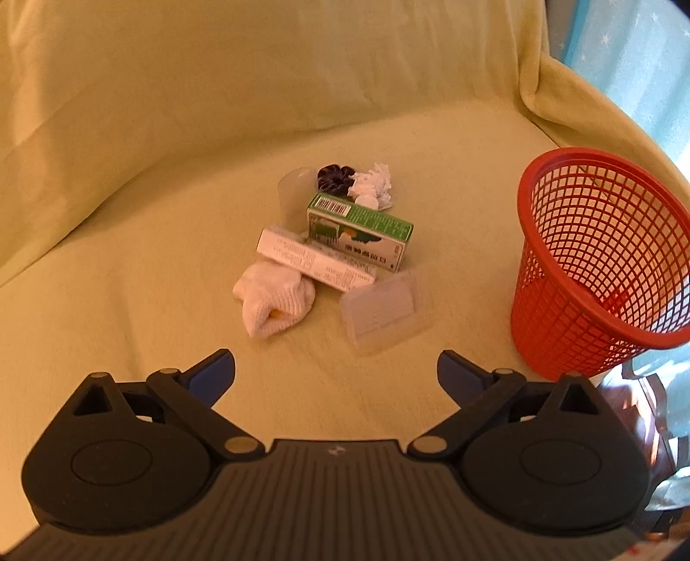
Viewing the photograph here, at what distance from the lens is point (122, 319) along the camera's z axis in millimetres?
331

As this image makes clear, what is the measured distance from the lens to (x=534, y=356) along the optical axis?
0.272 m

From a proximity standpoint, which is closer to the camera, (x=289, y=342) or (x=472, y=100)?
(x=289, y=342)

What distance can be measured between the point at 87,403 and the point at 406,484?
0.089m

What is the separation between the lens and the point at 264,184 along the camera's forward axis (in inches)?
16.94

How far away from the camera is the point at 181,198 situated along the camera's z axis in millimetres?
428

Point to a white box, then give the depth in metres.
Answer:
(315,262), 0.312 metres

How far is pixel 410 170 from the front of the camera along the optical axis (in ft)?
1.451

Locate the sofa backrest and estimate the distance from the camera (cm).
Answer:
(216, 78), 32.9 cm

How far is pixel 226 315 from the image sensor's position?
0.333 metres

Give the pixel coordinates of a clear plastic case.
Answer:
[382,311]

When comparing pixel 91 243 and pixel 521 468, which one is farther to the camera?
pixel 91 243

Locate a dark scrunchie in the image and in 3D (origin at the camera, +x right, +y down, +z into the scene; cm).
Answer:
(334, 178), at (-0.7, -12.4, 39.1)

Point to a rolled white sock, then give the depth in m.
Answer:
[274,300], 0.302 m

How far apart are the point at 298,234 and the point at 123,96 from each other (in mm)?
290

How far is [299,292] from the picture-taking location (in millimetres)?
315

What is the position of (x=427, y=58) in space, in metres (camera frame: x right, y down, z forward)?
(0.149, -0.375, 0.447)

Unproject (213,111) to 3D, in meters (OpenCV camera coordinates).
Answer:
(-0.170, -0.223, 0.371)

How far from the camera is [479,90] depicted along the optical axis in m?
0.553

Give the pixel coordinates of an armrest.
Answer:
(574,99)

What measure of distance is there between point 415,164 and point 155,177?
401mm

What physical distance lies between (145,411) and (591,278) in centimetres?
46.0
